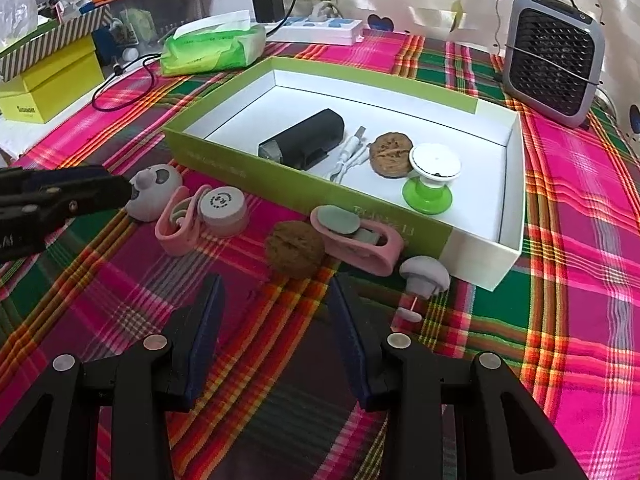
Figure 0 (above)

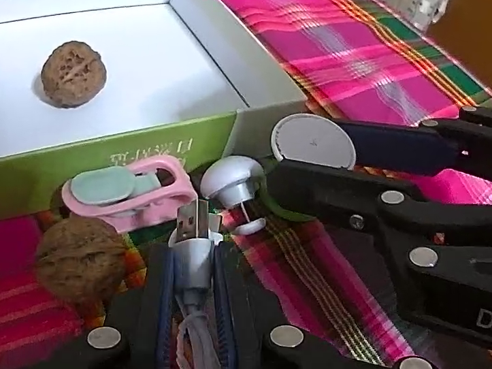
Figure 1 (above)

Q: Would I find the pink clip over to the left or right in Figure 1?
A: left
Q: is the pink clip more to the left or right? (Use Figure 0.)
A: left
